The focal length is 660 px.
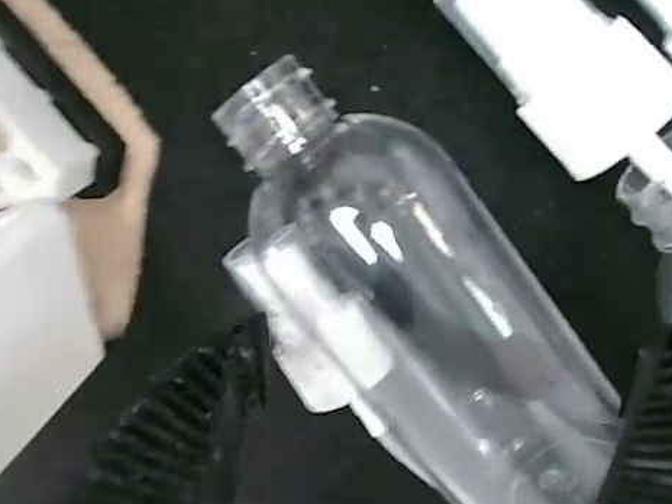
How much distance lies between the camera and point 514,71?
12.0 cm

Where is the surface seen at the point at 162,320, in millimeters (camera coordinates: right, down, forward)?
(-46, 18, 174)

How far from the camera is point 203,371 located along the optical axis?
0.367ft

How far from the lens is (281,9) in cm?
12.9

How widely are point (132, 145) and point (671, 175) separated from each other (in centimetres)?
11.3

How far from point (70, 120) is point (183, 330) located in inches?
2.37

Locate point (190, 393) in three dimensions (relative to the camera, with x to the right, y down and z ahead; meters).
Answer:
(-0.024, 0.023, 0.108)

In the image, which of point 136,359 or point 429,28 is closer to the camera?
point 429,28

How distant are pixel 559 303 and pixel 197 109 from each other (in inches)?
3.60

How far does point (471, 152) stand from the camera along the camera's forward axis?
5.39 inches

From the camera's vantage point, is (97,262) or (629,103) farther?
(97,262)

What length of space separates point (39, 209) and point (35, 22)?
41mm

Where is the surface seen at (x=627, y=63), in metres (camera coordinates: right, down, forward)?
(0.050, -0.033, 0.114)

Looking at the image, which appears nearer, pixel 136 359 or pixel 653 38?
pixel 653 38

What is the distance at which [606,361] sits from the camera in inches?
6.03

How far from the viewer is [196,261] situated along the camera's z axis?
164 millimetres

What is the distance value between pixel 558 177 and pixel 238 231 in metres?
0.073

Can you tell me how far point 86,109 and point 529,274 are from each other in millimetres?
106

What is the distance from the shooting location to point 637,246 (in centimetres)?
14.1

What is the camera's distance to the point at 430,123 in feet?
0.445

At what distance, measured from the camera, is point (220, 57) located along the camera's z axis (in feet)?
0.449
